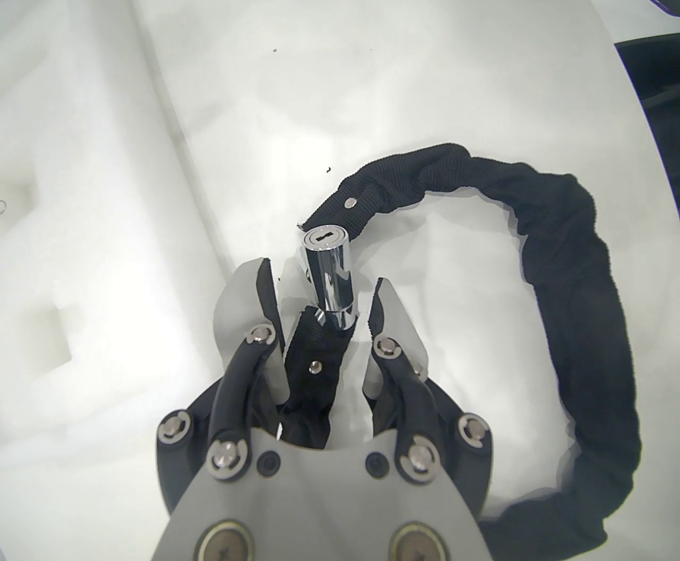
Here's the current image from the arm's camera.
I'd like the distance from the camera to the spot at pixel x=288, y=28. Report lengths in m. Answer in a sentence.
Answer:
Seen from the camera, the spot at pixel x=288, y=28 lies at a depth of 0.145 metres.
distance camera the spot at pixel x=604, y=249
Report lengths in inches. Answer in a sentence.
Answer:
The spot at pixel x=604, y=249 has a depth from the camera of 3.8 inches.
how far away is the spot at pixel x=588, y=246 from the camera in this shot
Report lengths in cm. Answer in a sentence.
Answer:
From the viewpoint of this photo, the spot at pixel x=588, y=246 is 9.7 centimetres away.
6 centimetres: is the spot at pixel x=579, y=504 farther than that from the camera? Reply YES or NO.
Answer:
YES.
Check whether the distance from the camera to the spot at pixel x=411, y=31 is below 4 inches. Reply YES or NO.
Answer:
NO.
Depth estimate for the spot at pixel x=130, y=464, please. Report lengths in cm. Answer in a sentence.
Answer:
The z-distance from the camera to the spot at pixel x=130, y=464 is 16.2 centimetres.
